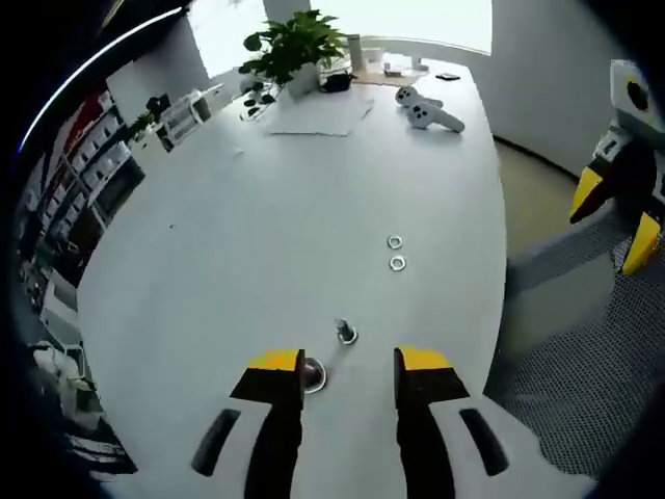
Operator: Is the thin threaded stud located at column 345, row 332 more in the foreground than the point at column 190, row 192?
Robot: Yes.
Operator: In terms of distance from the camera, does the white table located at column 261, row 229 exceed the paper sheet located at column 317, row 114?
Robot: No.
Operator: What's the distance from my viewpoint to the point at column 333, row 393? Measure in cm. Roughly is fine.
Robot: 19
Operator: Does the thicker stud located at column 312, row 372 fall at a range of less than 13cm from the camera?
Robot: No.
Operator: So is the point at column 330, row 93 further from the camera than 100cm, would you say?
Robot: No.
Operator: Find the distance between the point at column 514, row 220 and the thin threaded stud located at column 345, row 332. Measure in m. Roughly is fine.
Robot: 1.53
